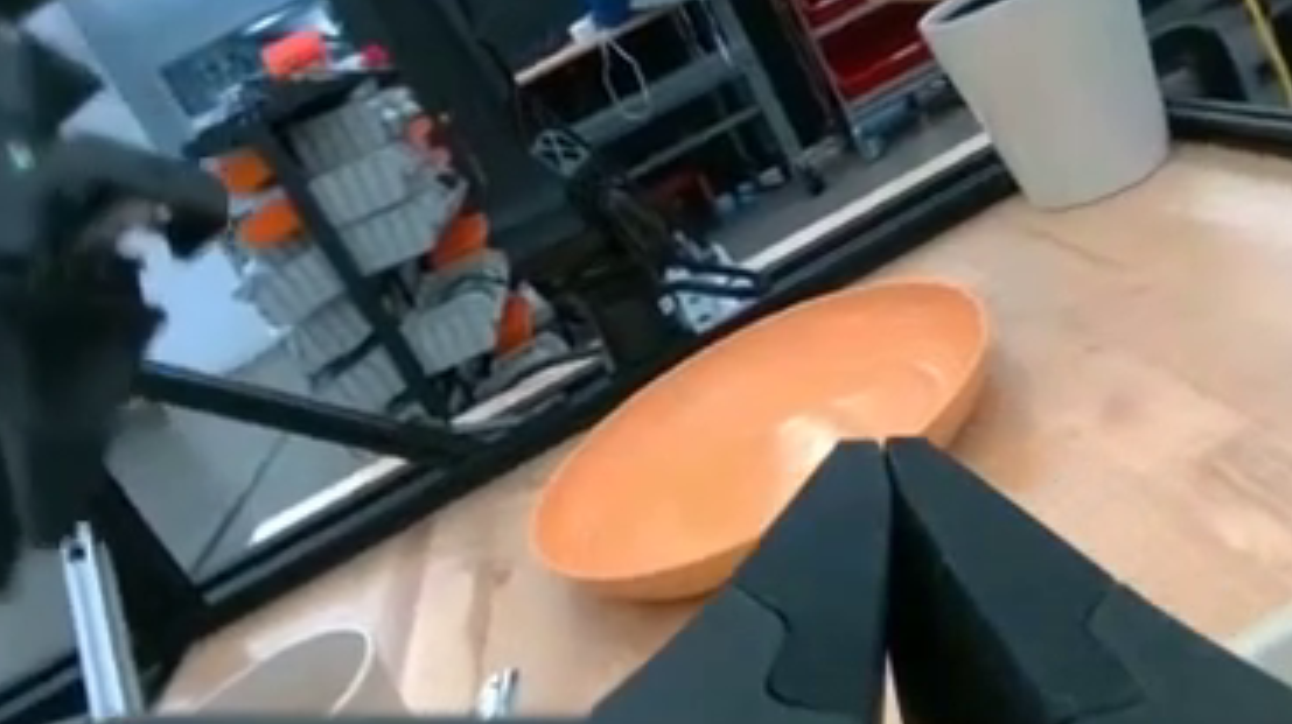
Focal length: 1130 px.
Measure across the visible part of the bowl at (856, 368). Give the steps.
Physical size ~ 23.6 cm
Edge pixels: (552, 567), (977, 302)
Size in the image = sqrt((977 - 552)**2 + (567 - 302)**2) = 501 px
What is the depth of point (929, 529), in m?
0.084
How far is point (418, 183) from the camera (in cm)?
266.1
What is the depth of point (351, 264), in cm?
263.5
